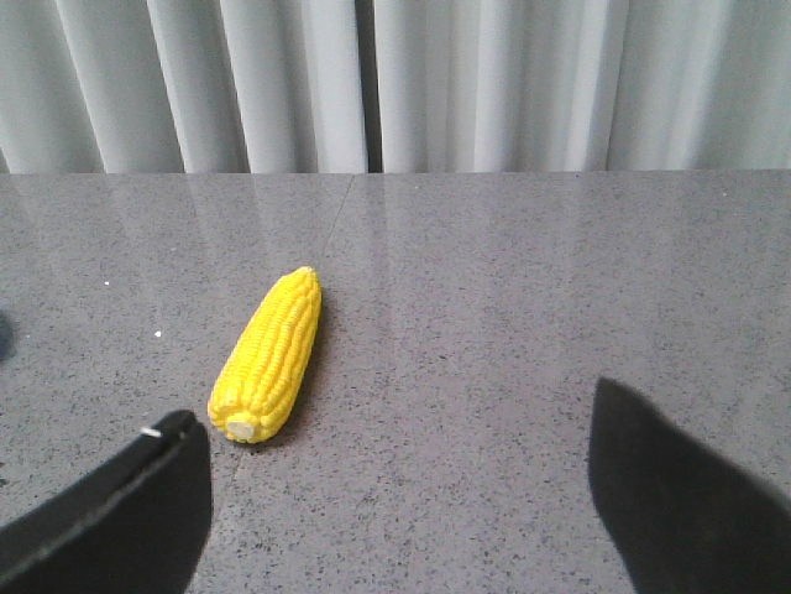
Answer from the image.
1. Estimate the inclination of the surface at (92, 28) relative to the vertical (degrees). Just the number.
3
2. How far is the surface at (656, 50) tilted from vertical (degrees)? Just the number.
1
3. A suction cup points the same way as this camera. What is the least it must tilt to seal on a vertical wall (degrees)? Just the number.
34
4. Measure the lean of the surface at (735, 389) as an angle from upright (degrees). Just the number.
90
